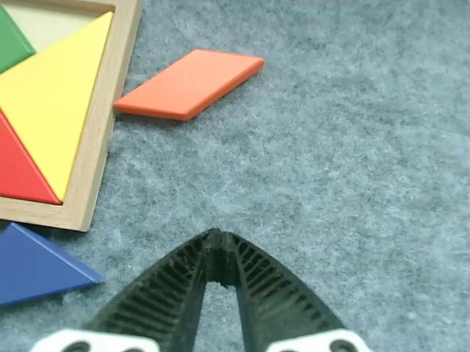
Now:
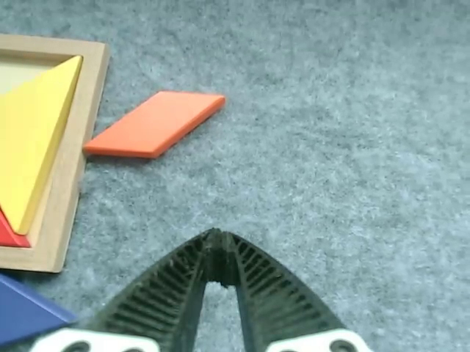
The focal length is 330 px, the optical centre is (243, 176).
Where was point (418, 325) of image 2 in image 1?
[449, 312]
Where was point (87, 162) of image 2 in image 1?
[117, 120]
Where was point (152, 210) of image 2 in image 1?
[182, 175]
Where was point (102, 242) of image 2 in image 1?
[130, 204]
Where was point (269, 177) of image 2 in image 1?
[305, 149]
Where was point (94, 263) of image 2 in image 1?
[121, 225]
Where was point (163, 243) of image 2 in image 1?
[192, 210]
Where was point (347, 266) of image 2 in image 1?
[381, 247]
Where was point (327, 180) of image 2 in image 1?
[365, 157]
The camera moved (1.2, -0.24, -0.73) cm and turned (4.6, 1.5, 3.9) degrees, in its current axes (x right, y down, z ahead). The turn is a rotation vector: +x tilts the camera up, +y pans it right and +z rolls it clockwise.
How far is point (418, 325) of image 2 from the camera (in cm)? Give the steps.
In image 1: (449, 312)
Lens distortion: small
Without the rotation = (449, 312) rotated by (-4.6, -1.5, -3.9) degrees = (454, 327)
Shift in x = 454 − 418 = 36 px
Pixels from centre = 454 − 243 = 211 px
Depth = (focal length × move right − pixels from centre × move ahead) ÷ shift = (330 × 1.2 − 211 × (-0.73)) ÷ 36 = (396 − (-154.03)) ÷ 36 = 550.03 ÷ 36 = 15.3 cm
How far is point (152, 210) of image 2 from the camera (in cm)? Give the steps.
In image 1: (182, 175)
Lens distortion: small
Without the rotation = (182, 175) rotated by (-4.6, -1.5, -3.9) degrees = (174, 206)
Shift in x = 174 − 152 = 22 px
Pixels from centre = 174 − 243 = -69 px
Depth = (focal length × move right − pixels from centre × move ahead) ÷ shift = (330 × 1.2 − (-69) × (-0.73)) ÷ 22 = (396 − 50.37) ÷ 22 = 345.63 ÷ 22 = 15.7 cm
